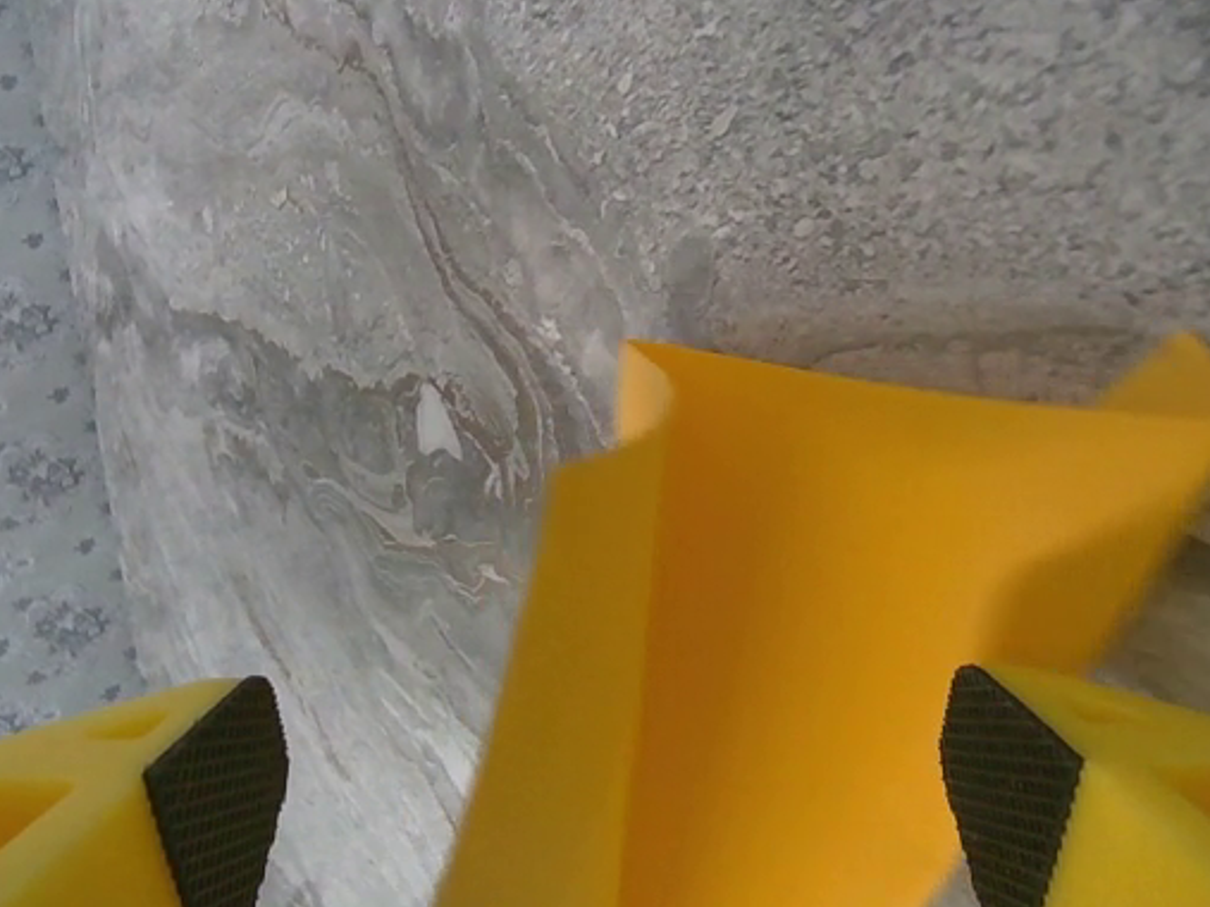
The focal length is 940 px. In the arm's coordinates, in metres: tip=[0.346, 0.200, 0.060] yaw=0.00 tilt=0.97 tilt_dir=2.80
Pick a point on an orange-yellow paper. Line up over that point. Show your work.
Orange-yellow paper: at (767, 588)
Spot straight below the gripper: (838, 623)
Error right in the image: about -0.011 m
Error up in the image: about 0.001 m
Image right, in the arm's axes = (cos(yaw), sin(yaw)) = (cos(0.00), sin(0.00)) = (1.000, 0.000)
Image up, in the arm's axes = (-sin(yaw), cos(yaw)) = (0.000, 1.000)
Move = error right * image right + error up * image up = -0.011 * (1.000, 0.000) + 0.001 * (0.000, 1.000) = (-0.011, 0.001) m
Goal = tip + move = (0.346, 0.200) + (-0.011, 0.001) = (0.335, 0.201) m
Length of the move = sqrt((-0.011)^2 + 0.001^2) = 0.011 m
Lined up before moving (within 0.02 m)? 0.011 < 0.02, so yes
